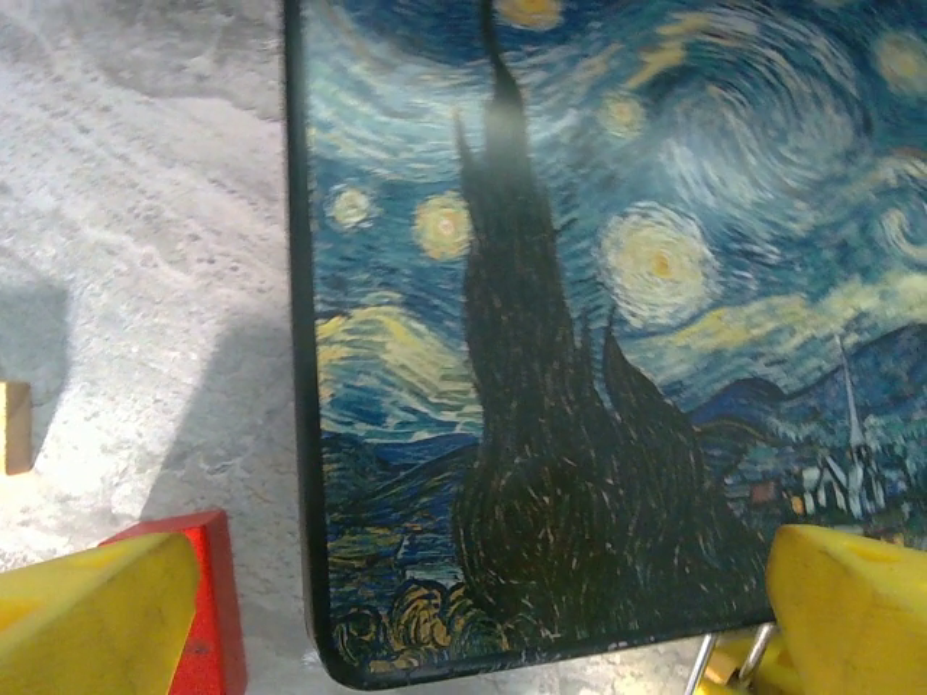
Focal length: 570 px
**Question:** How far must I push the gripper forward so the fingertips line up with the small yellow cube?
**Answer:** 8 centimeters

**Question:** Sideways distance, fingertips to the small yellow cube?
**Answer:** 14 centimeters to the left

